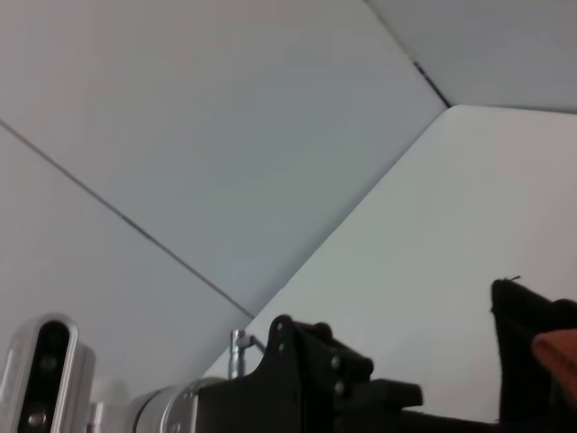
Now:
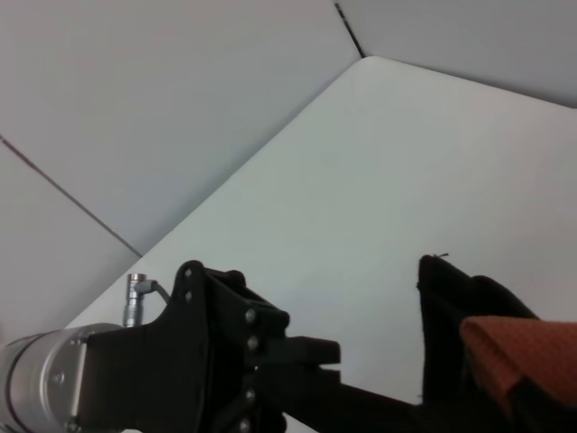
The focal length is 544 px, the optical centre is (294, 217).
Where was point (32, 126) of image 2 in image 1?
[152, 207]
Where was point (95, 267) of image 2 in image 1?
[212, 331]
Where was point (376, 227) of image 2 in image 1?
[474, 271]
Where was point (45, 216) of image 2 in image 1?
[167, 286]
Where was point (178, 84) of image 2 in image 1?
[273, 155]
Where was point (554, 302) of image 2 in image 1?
out of view
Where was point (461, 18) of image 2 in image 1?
[538, 57]
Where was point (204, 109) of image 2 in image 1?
[299, 175]
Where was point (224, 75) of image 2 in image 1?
[315, 142]
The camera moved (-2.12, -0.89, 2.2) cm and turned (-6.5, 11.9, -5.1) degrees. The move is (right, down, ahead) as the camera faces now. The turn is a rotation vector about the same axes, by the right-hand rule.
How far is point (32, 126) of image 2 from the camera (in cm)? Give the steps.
Same point in image 1: (152, 207)
Lens distortion: small
With the camera's turn undone = (152, 207) rotated by (6.5, -11.9, 5.1) degrees = (25, 122)
Disparity in x = 25 − 32 = -7 px, too small to triangulate
Estimated depth ≈ 59.6 cm
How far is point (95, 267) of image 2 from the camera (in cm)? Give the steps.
Same point in image 1: (212, 331)
Lens distortion: small
With the camera's turn undone = (212, 331) rotated by (6.5, -11.9, 5.1) degrees = (86, 259)
Disparity in x = 86 − 95 = -9 px, too small to triangulate
Estimated depth ≈ 70.1 cm
